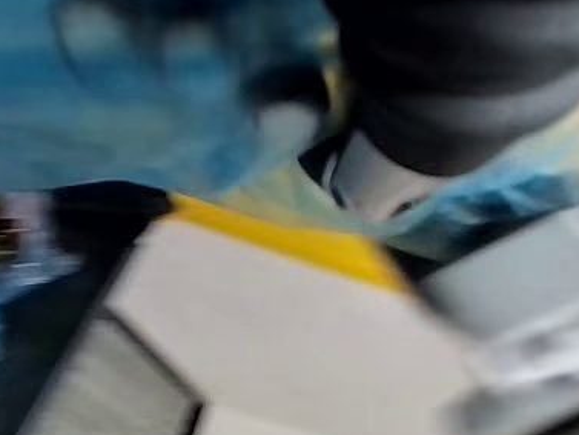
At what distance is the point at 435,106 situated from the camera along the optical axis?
0.066 metres

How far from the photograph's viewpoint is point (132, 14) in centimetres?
8.1

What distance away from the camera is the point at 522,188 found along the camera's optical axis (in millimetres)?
135

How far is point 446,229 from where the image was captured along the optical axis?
5.49 inches

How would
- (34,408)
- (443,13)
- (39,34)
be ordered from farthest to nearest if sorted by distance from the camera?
(34,408)
(39,34)
(443,13)

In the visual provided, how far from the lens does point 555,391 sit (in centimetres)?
11.4

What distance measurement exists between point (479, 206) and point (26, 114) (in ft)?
0.391

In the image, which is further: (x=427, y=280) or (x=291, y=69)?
(x=427, y=280)

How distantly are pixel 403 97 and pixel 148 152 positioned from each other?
0.064 m

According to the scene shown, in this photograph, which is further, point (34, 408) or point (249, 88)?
point (34, 408)

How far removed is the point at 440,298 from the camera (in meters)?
0.136

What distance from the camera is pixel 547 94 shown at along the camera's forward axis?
0.212 ft

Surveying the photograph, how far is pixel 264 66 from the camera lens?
0.292ft

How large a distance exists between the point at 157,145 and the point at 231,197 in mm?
24

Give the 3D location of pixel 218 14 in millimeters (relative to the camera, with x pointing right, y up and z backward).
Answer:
(-13, 38, -82)

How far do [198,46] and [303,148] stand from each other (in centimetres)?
3.2

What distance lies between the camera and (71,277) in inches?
12.65

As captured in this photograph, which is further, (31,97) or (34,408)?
(34,408)

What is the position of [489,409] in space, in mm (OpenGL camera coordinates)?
(48, -46, -122)

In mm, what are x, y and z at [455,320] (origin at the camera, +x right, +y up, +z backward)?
(44, -27, -132)

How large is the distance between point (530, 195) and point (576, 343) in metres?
0.041

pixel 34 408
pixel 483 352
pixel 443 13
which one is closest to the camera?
pixel 443 13
